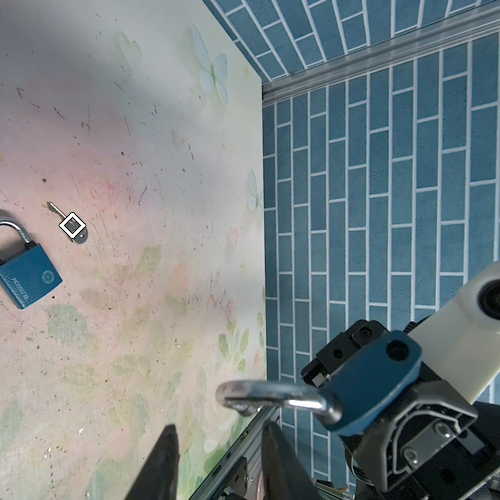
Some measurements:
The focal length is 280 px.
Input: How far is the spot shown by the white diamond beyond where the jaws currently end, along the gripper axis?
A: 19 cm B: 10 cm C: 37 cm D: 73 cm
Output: A
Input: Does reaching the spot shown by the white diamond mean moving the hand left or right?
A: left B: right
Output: A
